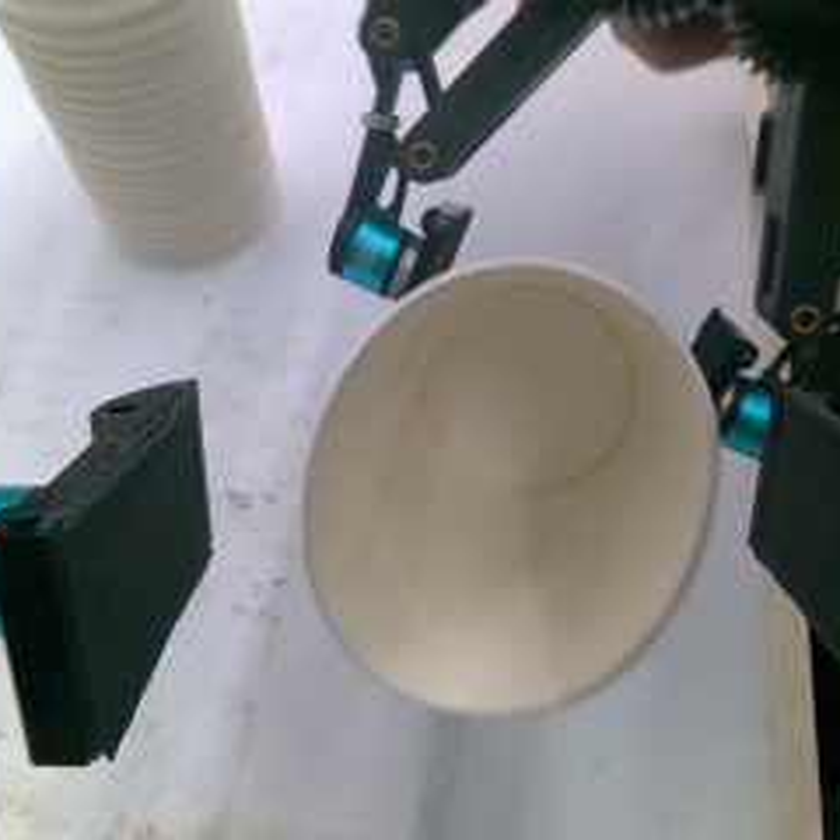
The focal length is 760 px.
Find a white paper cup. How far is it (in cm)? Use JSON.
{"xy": [138, 68], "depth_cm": 22.2}
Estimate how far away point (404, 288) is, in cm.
15.7
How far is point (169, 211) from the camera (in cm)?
26.8
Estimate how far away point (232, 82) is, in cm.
24.8
